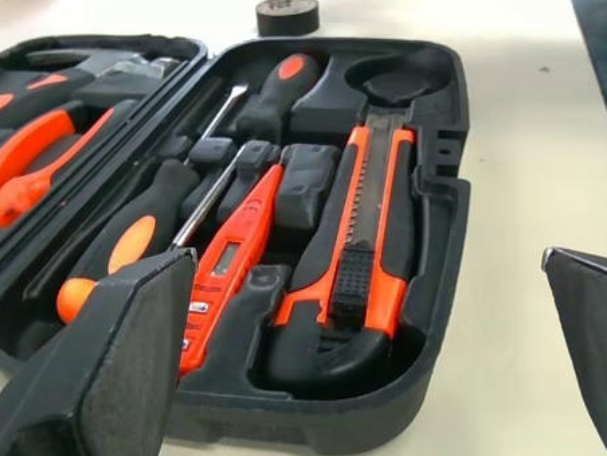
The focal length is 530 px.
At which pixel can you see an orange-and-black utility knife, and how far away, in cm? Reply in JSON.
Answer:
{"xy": [364, 240], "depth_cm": 18.1}

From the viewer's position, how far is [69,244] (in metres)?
0.198

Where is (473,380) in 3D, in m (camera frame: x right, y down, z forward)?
(0.052, 0.047, 0.159)

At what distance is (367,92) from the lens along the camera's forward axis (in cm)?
28.4

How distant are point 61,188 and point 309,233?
10.2 centimetres

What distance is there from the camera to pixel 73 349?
0.066m

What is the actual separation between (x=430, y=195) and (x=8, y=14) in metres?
0.475

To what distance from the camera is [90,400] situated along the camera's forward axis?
61 mm

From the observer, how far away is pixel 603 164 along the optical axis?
23.8 centimetres

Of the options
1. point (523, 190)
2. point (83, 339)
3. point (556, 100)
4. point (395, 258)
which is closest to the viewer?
point (83, 339)

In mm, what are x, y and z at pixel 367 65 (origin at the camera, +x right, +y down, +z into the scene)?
(36, -90, 295)

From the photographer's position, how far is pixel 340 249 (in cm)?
17.9

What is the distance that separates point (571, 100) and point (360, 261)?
0.191 m

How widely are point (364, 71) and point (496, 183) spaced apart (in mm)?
103

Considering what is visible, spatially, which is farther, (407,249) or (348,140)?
(348,140)

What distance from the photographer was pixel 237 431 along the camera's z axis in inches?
5.51

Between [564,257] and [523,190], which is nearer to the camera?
[564,257]

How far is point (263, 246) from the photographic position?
19.9 cm
